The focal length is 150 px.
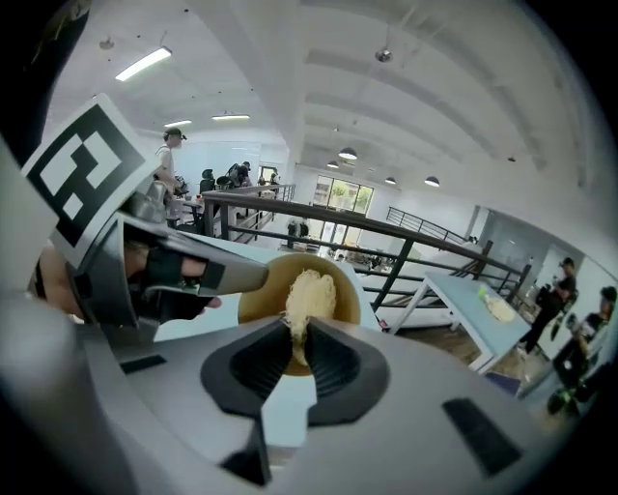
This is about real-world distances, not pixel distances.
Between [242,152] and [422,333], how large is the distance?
231.05 inches

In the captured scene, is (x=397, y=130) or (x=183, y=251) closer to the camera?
(x=183, y=251)

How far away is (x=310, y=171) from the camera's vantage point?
5792mm

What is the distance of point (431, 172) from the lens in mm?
4137

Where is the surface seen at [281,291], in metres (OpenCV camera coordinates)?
(-0.022, 0.047, 0.150)

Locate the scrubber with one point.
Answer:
(311,292)

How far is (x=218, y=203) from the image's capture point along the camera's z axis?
2.912 feet

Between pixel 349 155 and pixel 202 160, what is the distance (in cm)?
451.6

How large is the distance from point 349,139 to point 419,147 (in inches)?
96.18

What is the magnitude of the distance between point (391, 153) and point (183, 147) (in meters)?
7.381

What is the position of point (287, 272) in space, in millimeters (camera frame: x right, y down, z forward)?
(-16, 26, 149)

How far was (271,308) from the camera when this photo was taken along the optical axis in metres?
0.144

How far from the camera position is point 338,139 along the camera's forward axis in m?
4.594

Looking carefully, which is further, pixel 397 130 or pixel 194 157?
pixel 194 157

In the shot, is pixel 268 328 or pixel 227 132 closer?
pixel 268 328

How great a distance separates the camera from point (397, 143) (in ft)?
12.357

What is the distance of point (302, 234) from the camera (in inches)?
257.21

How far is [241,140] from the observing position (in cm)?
377.4
